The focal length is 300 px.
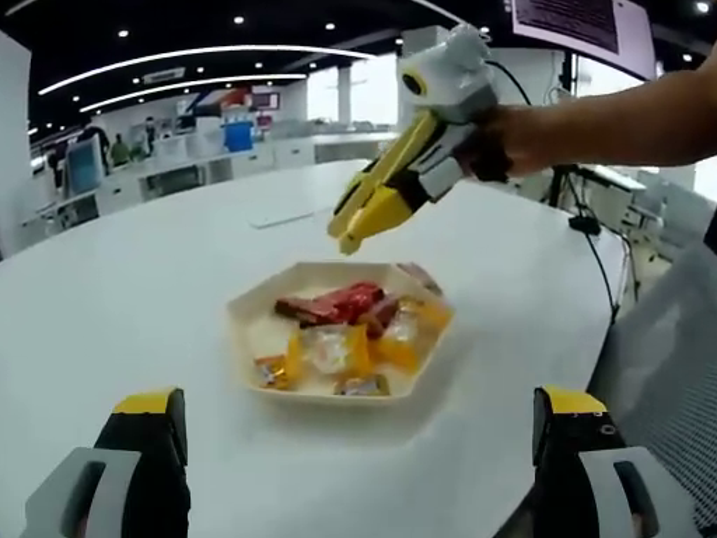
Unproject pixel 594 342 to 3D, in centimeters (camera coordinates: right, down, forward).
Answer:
(27.5, 8.6, 25.5)

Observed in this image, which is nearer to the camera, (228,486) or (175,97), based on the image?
(228,486)

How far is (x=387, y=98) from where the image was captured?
16.833 ft

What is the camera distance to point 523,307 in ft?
1.064

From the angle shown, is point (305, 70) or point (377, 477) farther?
point (305, 70)

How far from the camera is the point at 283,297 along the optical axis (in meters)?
0.329

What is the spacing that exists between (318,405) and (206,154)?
8.316 ft

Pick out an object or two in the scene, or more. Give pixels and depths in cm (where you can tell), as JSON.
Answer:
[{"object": "monitor", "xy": [577, 11]}, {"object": "red snack bar", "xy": [312, 304], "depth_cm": 30.5}, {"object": "round white table", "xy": [65, 301]}, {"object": "grey mesh chair", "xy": [695, 373]}]

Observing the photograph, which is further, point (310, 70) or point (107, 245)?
point (310, 70)

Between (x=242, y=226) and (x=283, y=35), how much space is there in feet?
18.415

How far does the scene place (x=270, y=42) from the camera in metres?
4.287

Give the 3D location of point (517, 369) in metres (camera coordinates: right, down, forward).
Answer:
(0.150, 0.095, 0.239)

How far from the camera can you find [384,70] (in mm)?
4992

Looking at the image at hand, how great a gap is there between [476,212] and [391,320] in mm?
502

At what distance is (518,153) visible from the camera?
21.3cm

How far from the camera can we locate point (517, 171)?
231 millimetres

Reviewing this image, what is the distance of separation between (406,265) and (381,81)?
607.0 cm

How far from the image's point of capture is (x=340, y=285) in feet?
1.177
